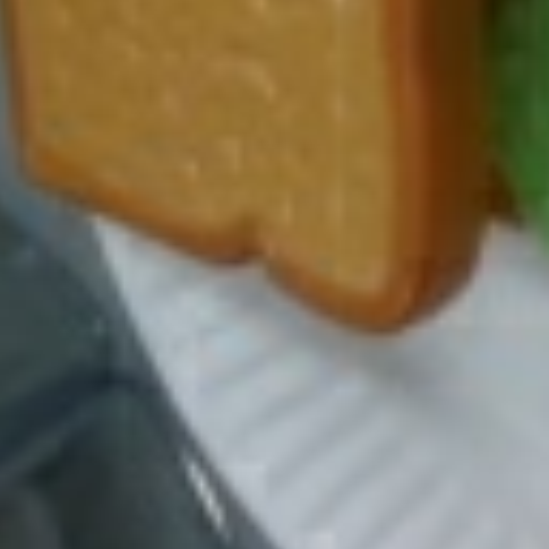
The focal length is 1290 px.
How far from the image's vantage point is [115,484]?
259 millimetres

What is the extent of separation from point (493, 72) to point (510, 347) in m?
0.05

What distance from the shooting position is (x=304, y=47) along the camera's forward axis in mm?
146

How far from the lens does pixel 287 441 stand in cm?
21.0

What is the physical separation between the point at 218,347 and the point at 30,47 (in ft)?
0.18

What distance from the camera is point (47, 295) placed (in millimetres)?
256

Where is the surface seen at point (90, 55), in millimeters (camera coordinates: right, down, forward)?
(-25, -30, 177)

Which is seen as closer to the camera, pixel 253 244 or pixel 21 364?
pixel 253 244

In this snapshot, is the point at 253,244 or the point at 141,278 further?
the point at 141,278

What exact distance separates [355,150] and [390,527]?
81mm

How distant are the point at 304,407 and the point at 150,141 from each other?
0.06 metres

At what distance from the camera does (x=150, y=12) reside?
0.539 feet

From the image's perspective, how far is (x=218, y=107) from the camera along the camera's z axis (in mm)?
160

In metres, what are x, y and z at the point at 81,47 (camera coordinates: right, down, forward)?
(-0.026, -0.031, 0.177)

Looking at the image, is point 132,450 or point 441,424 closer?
point 441,424

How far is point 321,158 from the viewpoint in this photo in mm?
149

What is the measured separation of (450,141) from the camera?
14.1cm

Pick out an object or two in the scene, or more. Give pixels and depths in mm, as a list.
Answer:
- ribbed plate (493,501): 198 mm
